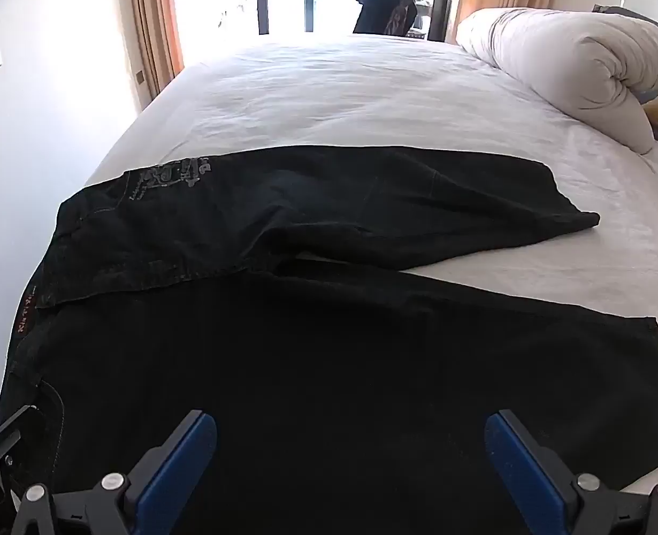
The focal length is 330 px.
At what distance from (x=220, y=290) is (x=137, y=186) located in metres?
0.22

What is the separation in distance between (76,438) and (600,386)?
1.574 feet

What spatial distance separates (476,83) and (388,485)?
3.297 feet

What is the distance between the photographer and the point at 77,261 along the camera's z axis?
27.8 centimetres

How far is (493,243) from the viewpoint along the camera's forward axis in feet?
1.10

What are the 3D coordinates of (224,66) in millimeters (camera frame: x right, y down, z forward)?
(-303, -592, 798)

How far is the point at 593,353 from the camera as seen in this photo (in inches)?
9.68

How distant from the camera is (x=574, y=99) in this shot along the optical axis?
0.69 meters

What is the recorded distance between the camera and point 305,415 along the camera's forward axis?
21.1 centimetres

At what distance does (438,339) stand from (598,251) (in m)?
0.34

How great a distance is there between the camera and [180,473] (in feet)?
0.26

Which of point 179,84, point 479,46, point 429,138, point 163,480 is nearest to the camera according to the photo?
point 163,480

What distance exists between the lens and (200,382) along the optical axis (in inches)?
8.86

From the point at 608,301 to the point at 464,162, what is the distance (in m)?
0.28

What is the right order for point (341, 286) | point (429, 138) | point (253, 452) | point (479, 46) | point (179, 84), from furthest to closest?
point (479, 46)
point (179, 84)
point (429, 138)
point (341, 286)
point (253, 452)

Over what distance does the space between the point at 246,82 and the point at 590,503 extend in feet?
2.76

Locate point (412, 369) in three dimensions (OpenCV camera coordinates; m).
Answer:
(0.062, 0.075, 0.233)

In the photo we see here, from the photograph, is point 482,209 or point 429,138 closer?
point 482,209

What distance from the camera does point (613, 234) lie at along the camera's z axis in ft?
1.31

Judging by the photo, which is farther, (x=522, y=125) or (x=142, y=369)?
(x=522, y=125)

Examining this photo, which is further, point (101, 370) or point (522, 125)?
point (522, 125)

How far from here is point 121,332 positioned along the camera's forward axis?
24.4 cm

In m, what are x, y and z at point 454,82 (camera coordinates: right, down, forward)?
(0.330, -0.527, 0.765)
